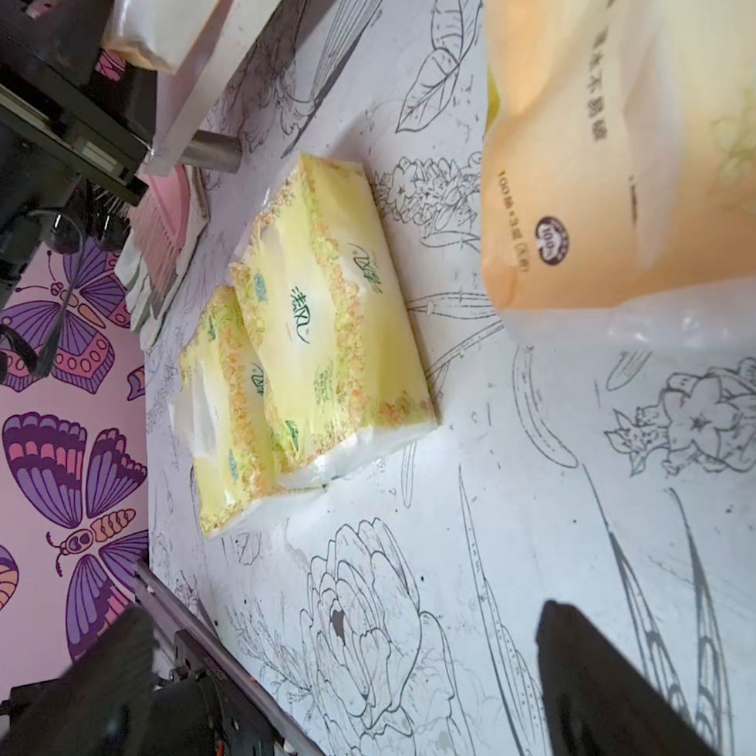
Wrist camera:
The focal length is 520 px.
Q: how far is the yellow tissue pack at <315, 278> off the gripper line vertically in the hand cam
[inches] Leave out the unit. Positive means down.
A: -0.3
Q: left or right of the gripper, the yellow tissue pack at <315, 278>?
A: left
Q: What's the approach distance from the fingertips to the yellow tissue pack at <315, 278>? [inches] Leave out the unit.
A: 6.1
